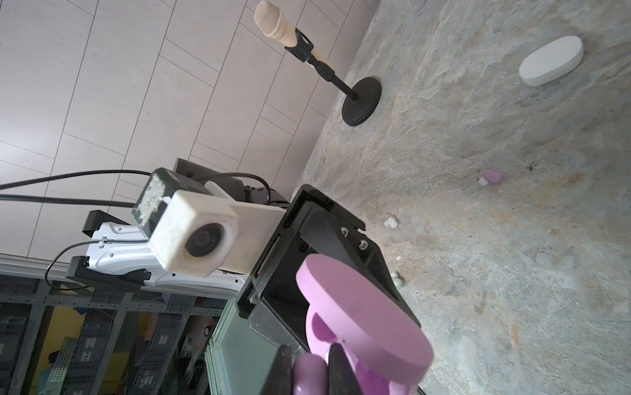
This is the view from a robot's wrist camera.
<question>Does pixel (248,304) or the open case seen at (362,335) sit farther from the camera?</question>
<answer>pixel (248,304)</answer>
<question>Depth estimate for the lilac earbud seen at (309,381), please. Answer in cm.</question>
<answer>7.4 cm</answer>
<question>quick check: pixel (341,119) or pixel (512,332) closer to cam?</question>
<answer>pixel (512,332)</answer>
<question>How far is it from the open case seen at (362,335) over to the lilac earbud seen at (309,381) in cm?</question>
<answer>2.1 cm</answer>
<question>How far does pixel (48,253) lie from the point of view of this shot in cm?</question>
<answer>60.0 cm</answer>
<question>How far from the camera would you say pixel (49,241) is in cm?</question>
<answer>59.2 cm</answer>
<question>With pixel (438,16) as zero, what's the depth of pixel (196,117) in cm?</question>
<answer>12.5 cm</answer>
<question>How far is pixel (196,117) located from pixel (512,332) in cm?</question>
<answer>75.3 cm</answer>
